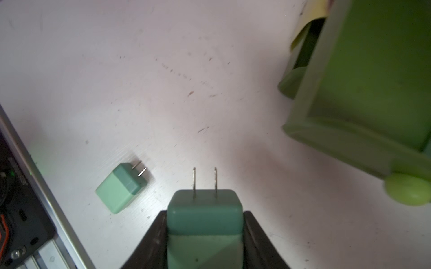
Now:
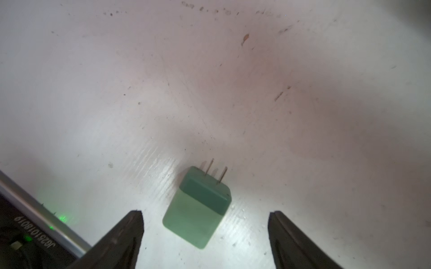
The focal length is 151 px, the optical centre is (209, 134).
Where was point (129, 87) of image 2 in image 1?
[116, 99]
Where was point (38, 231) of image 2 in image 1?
[19, 171]
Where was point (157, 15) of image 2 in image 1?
[145, 66]
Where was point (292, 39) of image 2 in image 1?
[216, 101]
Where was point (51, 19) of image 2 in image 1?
[84, 49]
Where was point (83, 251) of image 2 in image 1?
[45, 197]
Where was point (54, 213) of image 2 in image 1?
[35, 163]
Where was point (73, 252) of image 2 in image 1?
[37, 194]
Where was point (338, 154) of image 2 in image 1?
[227, 174]
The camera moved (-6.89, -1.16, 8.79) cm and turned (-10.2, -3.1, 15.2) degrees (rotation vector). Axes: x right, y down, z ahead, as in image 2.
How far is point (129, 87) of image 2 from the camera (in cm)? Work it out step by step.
In image 1: (116, 99)
Lens distortion: small
With the camera's turn undone = (116, 99) rotated by (10.2, 3.1, -15.2) degrees = (114, 97)
Parallax in x = 114 − 129 = -15 px
Pixels from centre = 114 − 209 = -95 px
Depth = (focal length × move right − pixels from centre × move ahead) / parallax = (151 × (-6.89) − (-95) × 8.79) / (-15) = (-1040.39 − (-835.05)) / (-15) = -205.34 / (-15) = 13.7 cm
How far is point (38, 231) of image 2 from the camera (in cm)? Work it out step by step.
In image 1: (19, 171)
Lens distortion: small, but non-square pixels can throw off triangulation
Depth by eye ≈ 14.1 cm
